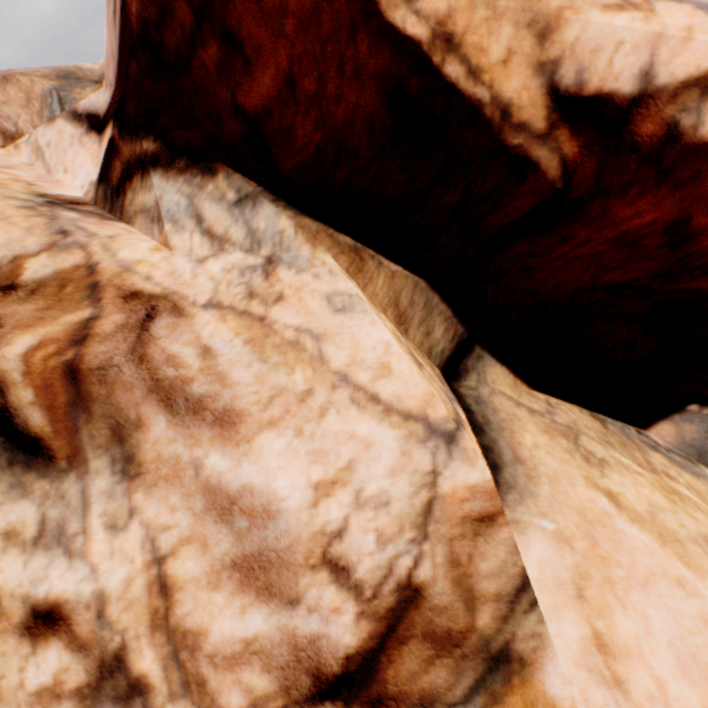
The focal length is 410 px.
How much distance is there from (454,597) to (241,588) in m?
1.63

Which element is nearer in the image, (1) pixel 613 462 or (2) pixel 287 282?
(2) pixel 287 282

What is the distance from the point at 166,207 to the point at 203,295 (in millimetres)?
1181

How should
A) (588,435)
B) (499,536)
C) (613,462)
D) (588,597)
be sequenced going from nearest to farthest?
(499,536)
(588,597)
(613,462)
(588,435)

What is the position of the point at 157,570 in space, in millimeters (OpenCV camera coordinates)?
(-1572, 1722, 3211)

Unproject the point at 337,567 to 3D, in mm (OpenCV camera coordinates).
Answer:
(-129, 1649, 3160)

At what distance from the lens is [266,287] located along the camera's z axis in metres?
3.93

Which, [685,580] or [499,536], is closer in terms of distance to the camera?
[499,536]

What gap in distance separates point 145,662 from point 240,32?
5.35 metres

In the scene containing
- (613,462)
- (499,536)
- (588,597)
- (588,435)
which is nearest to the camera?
(499,536)

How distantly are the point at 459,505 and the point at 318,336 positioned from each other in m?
1.80

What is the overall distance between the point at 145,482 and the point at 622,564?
4.27 meters

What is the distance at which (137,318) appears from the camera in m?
3.52

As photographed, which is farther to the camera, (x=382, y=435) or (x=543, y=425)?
(x=543, y=425)

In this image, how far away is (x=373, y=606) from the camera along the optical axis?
313 cm

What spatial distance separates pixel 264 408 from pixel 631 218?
3990 mm

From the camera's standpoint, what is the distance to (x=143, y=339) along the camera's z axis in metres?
3.39

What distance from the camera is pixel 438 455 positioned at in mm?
3180

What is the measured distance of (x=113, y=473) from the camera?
10.7ft

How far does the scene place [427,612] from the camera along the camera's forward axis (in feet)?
10.2

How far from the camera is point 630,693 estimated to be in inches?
123

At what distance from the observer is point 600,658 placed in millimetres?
3290

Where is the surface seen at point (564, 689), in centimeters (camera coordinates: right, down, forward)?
(144, 229, 285)
